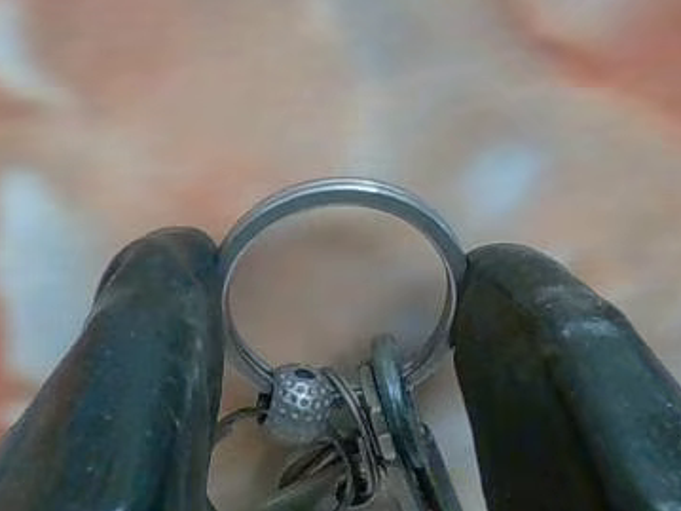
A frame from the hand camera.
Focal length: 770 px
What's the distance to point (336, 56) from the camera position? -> Close to 100 mm.
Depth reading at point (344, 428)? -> Around 104 mm.
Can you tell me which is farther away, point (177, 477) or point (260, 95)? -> Point (260, 95), it's more distant.
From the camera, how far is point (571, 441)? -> Around 64 mm.
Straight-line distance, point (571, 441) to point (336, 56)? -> Close to 57 mm.
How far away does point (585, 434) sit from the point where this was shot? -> It's about 63 mm away.
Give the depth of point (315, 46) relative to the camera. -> The depth is 99 mm.
